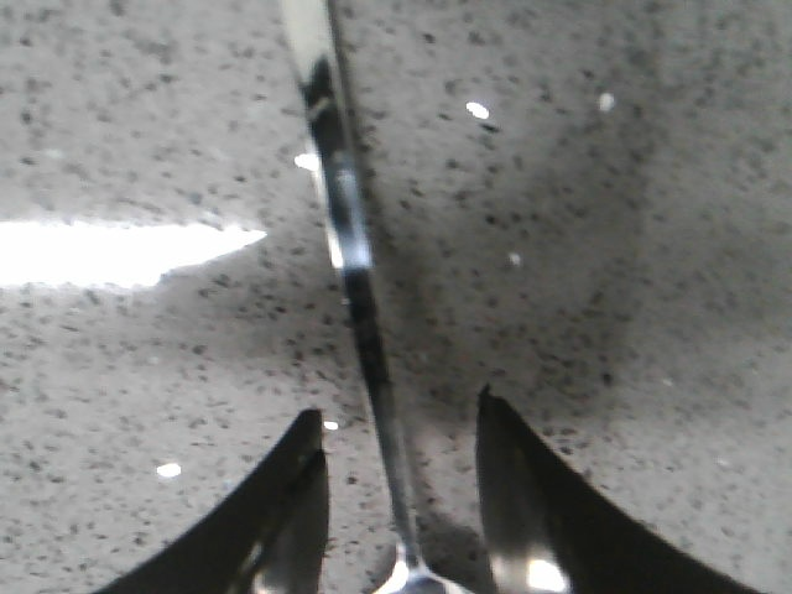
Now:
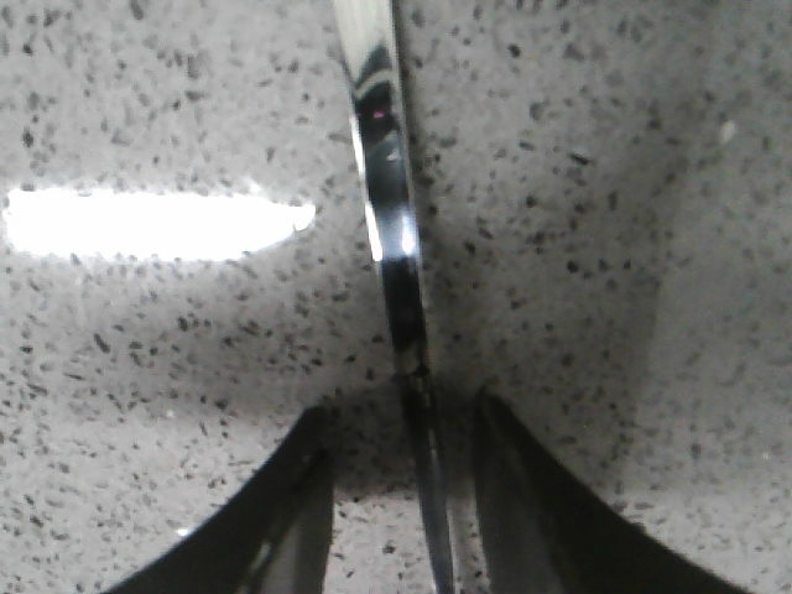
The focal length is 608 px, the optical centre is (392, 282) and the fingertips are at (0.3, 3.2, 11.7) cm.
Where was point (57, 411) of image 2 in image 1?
[54, 360]
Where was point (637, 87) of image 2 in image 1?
[530, 67]
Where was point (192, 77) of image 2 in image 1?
[164, 63]
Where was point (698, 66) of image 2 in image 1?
[577, 49]
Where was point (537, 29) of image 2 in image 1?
[446, 20]
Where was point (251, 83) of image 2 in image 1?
[214, 67]
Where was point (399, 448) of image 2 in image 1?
[355, 386]
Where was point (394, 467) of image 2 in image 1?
[351, 403]
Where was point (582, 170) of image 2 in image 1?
[491, 136]
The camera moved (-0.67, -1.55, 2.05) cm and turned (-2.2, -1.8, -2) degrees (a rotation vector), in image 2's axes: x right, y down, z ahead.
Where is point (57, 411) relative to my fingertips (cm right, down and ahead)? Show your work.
Match in image 1: (54, 360)
Lens distortion: small
Corrected for the turn = (54, 360) rotated by (2.2, 1.8, 2) degrees = (78, 324)
Parallax in y = 324 - 411 = -87 px
Pixels from centre = 324 - 282 = 42 px
Depth = (focal length · move down - pixels from centre · move ahead) / parallax = (608 · (-1.55) - 42 · 2.05) / (-87) = (-942.4 - 86.1) / (-87) = -1028.5 / (-87) = 11.8 cm
Right of the camera = (x - centre x) · depth / focal length = (57 - 392) · 11.8 / 608 = -6.5 cm
Down from the camera = (y - centre y) · depth / focal length = (411 - 282) · 11.8 / 608 = 2.5 cm
Offset = (right, down, depth) - fingertips = (-6.5, 2.5, 11.8) - (0.3, 3.2, 11.7) = (-6.8, -0.7, 0.1) cm
Between the fingers? no
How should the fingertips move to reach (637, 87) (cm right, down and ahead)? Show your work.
Match in image 1: (530, 67)
Lens distortion: small
Corrected for the turn = (530, 67) rotated by (2.2, 1.8, 2) degrees = (560, 44)
Parallax in x = 560 - 637 = -77 px
Pixels from centre = 560 - 392 = 168 px
Depth = (focal length · move right - pixels from centre · move ahead) / parallax = (608 · (-0.67) - 168 · 2.05) / (-77) = (-407.36 - 344.4) / (-77) = -751.76 / (-77) = 9.8 cm
Right of the camera = (x - centre x) · depth / focal length = (637 - 392) · 9.8 / 608 = 3.9 cm
Down from the camera = (y - centre y) · depth / focal length = (87 - 282) · 9.8 / 608 = -3.1 cm
Offset = (right, down, depth) - fingertips = (3.9, -3.1, 9.8) - (0.3, 3.2, 11.7) = (3.6, -6.3, -1.9) cm
Between the fingers? no
